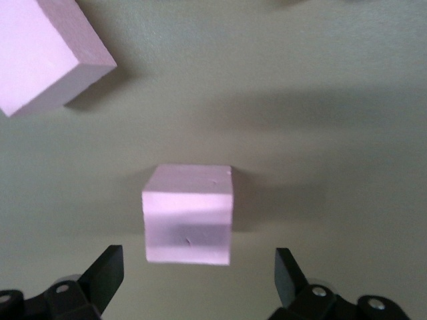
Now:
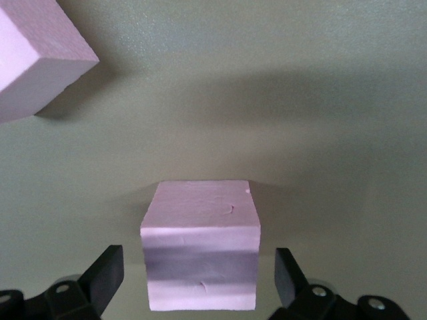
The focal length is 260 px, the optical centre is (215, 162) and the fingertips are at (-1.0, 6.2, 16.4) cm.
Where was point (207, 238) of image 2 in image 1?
[192, 202]
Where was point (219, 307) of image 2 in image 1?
[200, 261]
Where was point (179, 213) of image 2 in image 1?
[173, 184]
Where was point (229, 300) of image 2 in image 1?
[209, 255]
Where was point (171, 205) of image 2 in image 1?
[166, 178]
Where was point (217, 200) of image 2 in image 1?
[203, 177]
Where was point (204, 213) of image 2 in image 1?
[192, 185]
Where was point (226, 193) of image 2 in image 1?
[211, 173]
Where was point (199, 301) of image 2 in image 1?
[186, 254]
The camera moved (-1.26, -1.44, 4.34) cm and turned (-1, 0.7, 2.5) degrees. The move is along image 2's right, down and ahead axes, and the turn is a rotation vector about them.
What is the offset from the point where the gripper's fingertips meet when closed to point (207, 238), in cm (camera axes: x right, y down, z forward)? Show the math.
In image 1: (192, 202)
Lens distortion: small
Corrected for the turn = (192, 202) rotated by (1, -0.7, -2.5) degrees = (191, 198)
Shift in y = 198 - 238 = -40 px
Pixels from centre = 198 - 162 = 36 px
Depth = (focal length · move down - pixels from centre · move ahead) / shift = (260 · (-1.44) - 36 · 4.34) / (-40) = (-374.4 - 156.24) / (-40) = -530.64 / (-40) = 13.3 cm
Right of the camera = (x - centre x) · depth / focal length = (207 - 215) · 13.3 / 260 = -0.4 cm
Down from the camera = (y - centre y) · depth / focal length = (238 - 162) · 13.3 / 260 = 3.9 cm
Offset = (right, down, depth) - fingertips = (-0.4, 3.9, 13.3) - (-1.0, 6.2, 16.4) = (0.6, -2.3, -3.1) cm
Between the fingers? no
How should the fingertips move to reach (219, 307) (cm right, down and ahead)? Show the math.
In image 1: (200, 261)
Lens distortion: small
Corrected for the turn = (200, 261) rotated by (1, -0.7, -2.5) degrees = (201, 257)
Shift in y = 257 - 307 = -50 px
Pixels from centre = 257 - 162 = 95 px
Depth = (focal length · move down - pixels from centre · move ahead) / shift = (260 · (-1.44) - 95 · 4.34) / (-50) = (-374.4 - 412.3) / (-50) = -786.7 / (-50) = 15.7 cm
Right of the camera ≈ 0.2 cm
Down from the camera ≈ 8.9 cm
Offset = (right, down, depth) - fingertips = (0.2, 8.9, 15.7) - (-1.0, 6.2, 16.4) = (1.2, 2.7, -0.7) cm
Between the fingers? no
